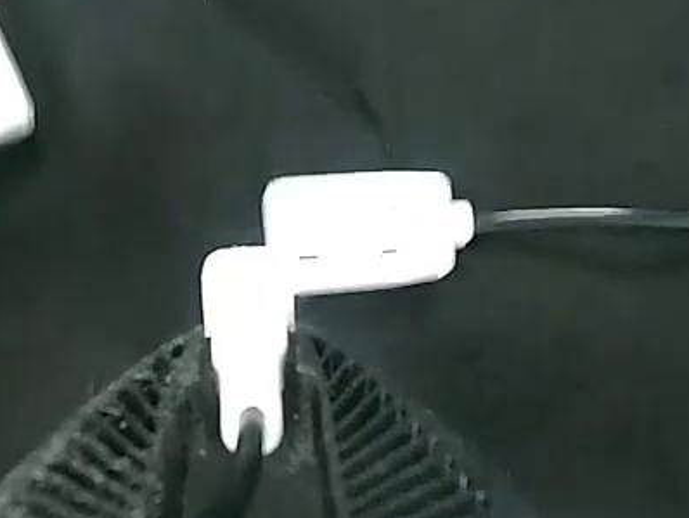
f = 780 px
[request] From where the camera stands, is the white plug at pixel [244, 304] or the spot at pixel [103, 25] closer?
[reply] the white plug at pixel [244, 304]
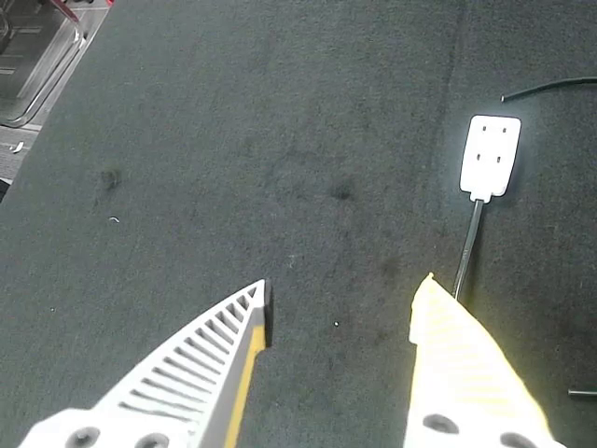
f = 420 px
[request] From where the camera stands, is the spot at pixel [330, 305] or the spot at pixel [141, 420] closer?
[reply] the spot at pixel [141, 420]
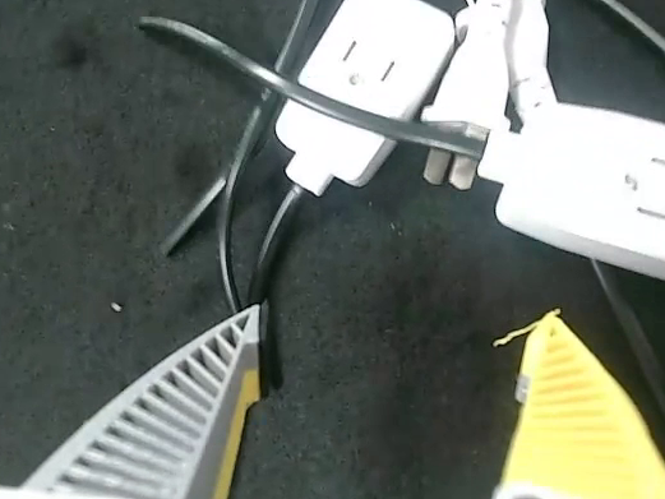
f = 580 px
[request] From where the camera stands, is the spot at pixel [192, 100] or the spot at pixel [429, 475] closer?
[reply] the spot at pixel [429, 475]
